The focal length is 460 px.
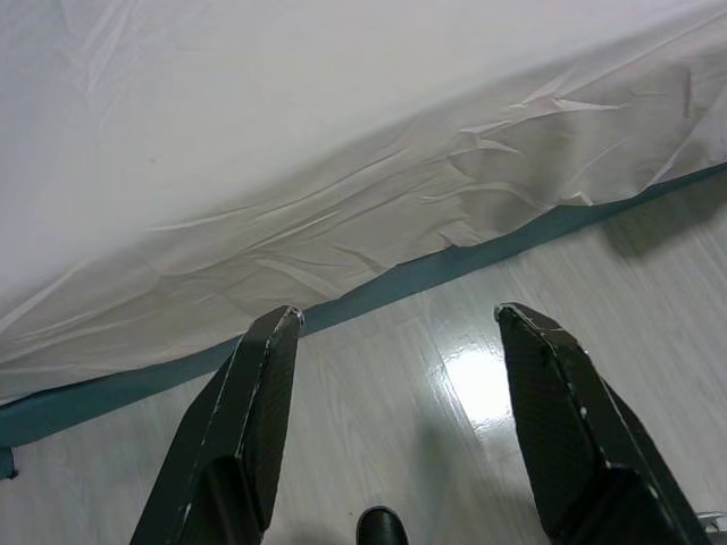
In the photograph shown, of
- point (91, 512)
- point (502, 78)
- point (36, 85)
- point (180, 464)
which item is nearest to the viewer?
point (180, 464)

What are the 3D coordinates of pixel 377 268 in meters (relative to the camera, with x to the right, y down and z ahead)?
(0.009, -0.004, 0.472)

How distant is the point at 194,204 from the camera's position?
0.347 metres

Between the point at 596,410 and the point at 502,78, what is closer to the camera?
the point at 596,410

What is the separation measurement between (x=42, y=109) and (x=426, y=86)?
1.105ft

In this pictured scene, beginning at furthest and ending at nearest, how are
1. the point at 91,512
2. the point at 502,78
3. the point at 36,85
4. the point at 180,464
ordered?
the point at 91,512, the point at 36,85, the point at 502,78, the point at 180,464

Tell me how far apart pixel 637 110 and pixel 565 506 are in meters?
0.416

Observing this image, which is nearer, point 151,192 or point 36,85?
point 151,192

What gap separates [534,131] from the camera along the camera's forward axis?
0.375 m

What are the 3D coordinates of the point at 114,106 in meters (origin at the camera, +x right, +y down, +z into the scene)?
(-0.217, -0.141, 0.389)

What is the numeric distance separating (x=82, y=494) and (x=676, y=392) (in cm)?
92.7

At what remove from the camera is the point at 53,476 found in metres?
0.709

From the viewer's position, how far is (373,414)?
707mm

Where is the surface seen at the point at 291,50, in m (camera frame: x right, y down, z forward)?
(-0.062, -0.178, 0.368)

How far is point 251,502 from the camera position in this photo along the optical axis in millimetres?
74

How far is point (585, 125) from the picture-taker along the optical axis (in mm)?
385

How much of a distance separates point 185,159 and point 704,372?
2.625 ft

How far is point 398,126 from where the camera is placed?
345 mm

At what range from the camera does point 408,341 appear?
0.741 m

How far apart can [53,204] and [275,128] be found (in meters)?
0.191

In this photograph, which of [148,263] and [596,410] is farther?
[148,263]

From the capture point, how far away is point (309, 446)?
695mm

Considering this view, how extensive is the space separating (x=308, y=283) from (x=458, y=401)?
375 mm
